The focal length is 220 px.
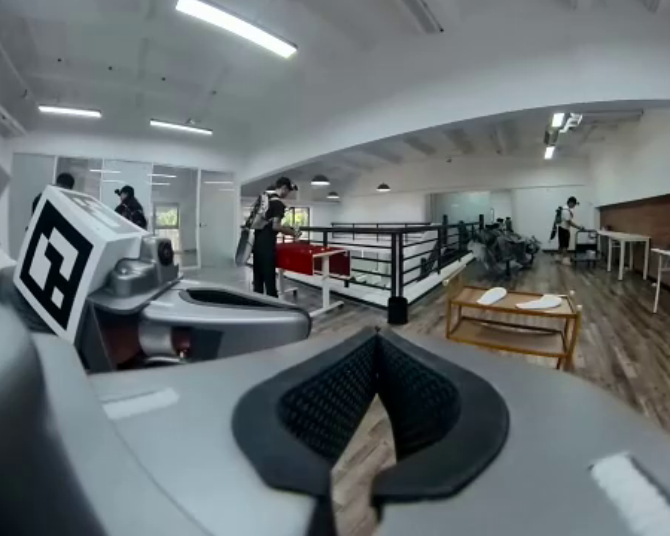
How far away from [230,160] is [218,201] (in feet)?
3.516

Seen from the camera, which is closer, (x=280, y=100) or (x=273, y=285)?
(x=273, y=285)

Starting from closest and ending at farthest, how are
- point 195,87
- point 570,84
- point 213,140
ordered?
point 570,84, point 195,87, point 213,140

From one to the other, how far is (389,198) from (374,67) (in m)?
3.572

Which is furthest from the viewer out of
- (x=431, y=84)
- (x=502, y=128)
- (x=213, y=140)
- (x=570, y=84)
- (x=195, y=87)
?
(x=213, y=140)

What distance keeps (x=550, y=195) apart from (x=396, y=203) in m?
4.299

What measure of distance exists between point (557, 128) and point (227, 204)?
7.344 m

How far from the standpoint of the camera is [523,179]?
4.457 meters

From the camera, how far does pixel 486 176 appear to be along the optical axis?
508.9 centimetres

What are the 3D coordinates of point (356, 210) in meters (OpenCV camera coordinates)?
(0.560, -1.539, 5.915)

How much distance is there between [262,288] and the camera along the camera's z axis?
273.4 cm

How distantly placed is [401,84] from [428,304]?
284.5cm

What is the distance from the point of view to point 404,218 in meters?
5.396

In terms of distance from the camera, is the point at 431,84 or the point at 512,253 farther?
the point at 512,253

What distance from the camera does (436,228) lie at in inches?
139.75

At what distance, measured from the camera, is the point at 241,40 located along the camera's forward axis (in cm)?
216.4

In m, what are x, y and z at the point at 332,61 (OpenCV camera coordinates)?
(-0.185, -3.157, 2.615)

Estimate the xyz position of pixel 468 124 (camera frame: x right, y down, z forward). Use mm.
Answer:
(1329, -1433, 1703)

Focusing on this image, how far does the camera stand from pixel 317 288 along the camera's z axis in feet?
12.326

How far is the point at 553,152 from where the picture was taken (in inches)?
133.84

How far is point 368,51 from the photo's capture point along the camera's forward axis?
2.221 m

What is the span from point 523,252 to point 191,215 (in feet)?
23.945
